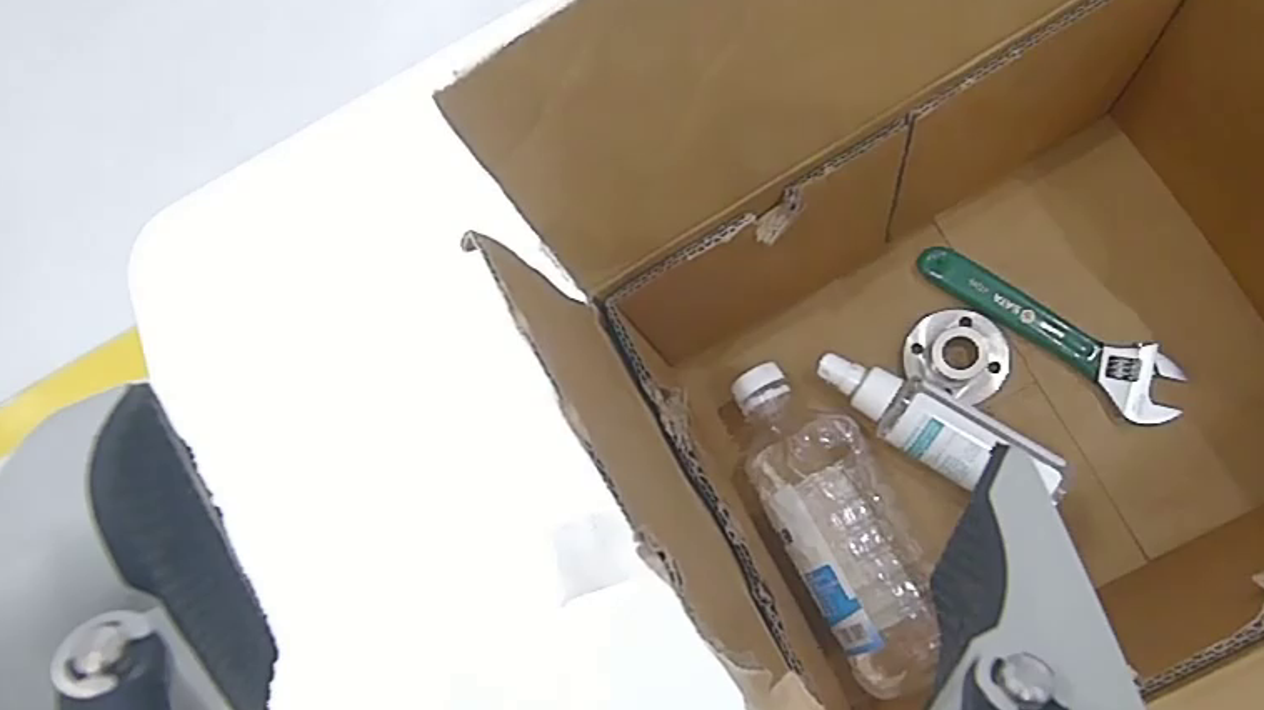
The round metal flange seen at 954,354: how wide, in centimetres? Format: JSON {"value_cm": 5.9}
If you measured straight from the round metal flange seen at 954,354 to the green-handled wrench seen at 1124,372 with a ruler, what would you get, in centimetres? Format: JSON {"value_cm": 8.8}
